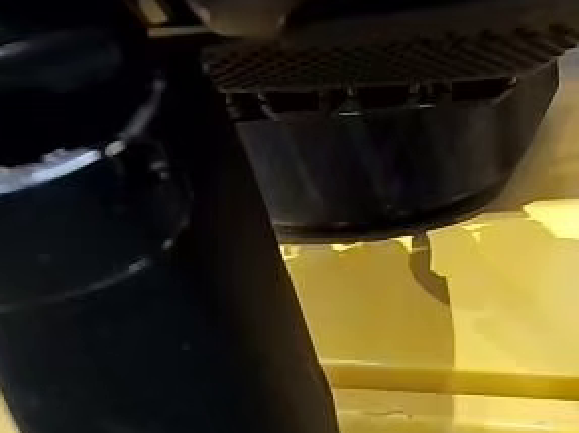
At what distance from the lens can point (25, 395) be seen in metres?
0.064

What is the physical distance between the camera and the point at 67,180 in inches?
2.26

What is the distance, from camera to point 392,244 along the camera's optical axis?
176 mm

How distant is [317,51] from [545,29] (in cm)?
2.7

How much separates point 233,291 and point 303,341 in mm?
14

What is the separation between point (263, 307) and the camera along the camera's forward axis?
0.228ft

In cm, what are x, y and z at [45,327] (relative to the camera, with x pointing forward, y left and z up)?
(6.1, 2.4, -1.1)

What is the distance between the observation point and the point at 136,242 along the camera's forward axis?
0.197ft

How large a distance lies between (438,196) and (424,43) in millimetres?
118

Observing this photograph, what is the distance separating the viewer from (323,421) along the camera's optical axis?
0.076 meters

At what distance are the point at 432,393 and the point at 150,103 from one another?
0.280ft

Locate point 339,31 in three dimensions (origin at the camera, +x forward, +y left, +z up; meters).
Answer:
(0.066, -0.006, 0.020)

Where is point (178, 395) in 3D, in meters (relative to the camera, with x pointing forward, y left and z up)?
(0.065, 0.012, -0.019)

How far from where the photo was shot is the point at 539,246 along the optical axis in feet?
0.505

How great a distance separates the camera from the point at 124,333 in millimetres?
62

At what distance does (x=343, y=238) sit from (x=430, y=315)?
5.5cm

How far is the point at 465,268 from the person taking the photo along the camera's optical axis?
5.84 inches
